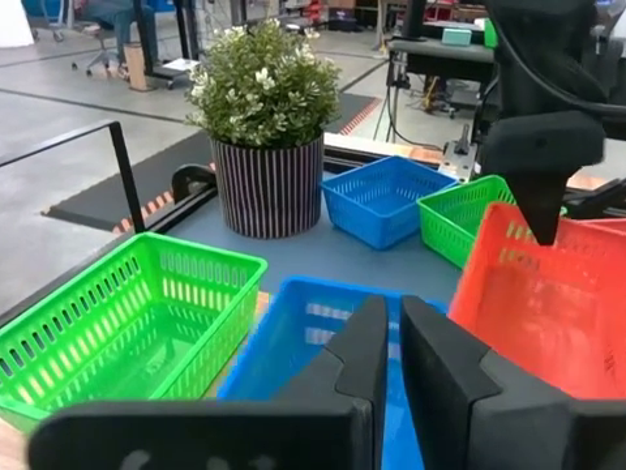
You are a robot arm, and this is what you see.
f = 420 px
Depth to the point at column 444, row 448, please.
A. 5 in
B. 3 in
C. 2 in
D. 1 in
B.
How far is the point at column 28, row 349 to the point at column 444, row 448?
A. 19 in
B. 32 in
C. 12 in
C.
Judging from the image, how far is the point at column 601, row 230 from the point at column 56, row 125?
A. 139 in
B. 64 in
A.
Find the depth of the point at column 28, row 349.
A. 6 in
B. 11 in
B.
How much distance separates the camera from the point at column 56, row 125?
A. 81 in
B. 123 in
B.
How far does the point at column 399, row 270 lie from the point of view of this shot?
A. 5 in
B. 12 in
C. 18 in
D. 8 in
C.
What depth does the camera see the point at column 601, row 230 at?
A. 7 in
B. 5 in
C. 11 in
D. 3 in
C.
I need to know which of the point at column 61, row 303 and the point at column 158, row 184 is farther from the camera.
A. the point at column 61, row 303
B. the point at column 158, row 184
B.
